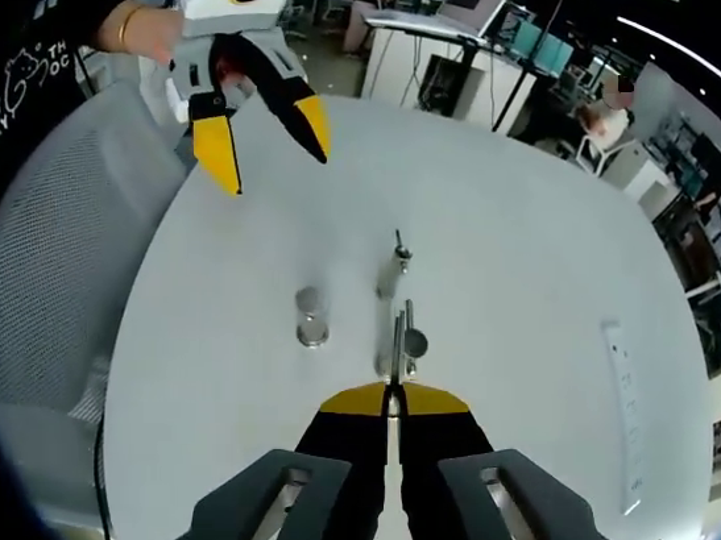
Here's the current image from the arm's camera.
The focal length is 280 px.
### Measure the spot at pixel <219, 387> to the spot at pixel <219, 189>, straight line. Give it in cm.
About 22.1 cm

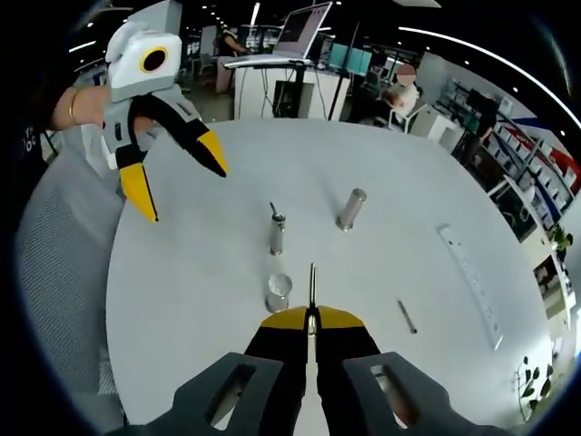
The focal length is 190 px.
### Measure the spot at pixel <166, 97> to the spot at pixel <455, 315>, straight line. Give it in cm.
About 47.8 cm

